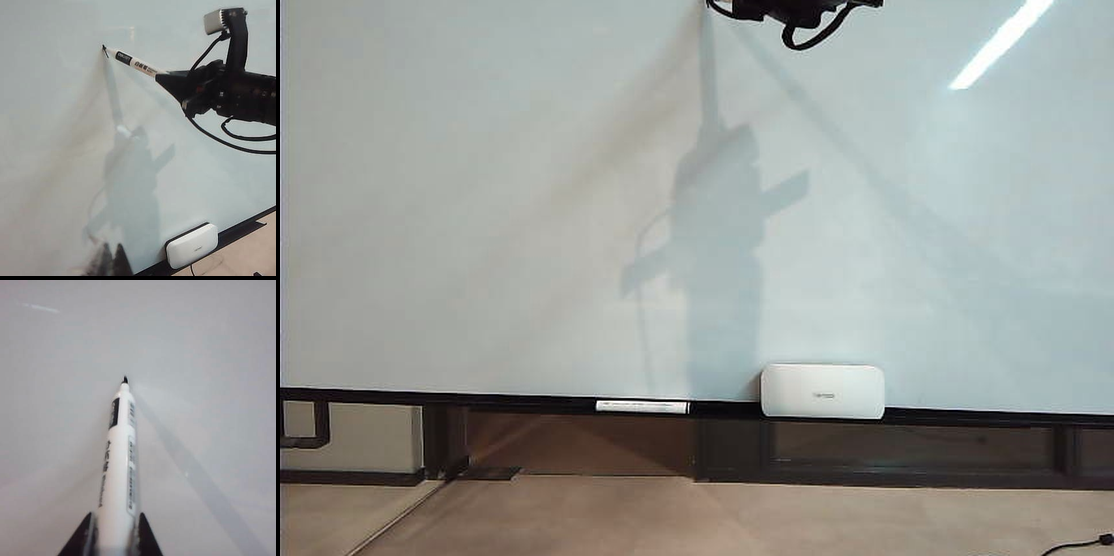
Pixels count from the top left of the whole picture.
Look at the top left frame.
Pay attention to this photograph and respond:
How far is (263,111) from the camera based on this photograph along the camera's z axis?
0.339 m

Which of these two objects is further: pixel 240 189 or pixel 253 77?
pixel 240 189

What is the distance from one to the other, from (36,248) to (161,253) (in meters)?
0.269

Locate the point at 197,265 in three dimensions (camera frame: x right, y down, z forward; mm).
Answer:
(307, 652, 1526)

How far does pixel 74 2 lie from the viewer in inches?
17.07

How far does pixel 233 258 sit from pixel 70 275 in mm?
1219

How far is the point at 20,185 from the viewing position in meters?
0.468

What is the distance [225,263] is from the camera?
4.956ft

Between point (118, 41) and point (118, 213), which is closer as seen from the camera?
point (118, 41)

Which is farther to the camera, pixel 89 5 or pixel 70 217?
pixel 70 217

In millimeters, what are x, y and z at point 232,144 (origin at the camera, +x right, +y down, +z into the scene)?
(204, 14, 639)

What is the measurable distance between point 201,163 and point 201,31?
10.46 inches

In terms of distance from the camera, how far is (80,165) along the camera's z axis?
0.506 m

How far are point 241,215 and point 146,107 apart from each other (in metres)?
0.399

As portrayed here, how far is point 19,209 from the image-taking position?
18.83 inches

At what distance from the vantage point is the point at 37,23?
0.420 meters

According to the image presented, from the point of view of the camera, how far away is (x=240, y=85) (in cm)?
34.8
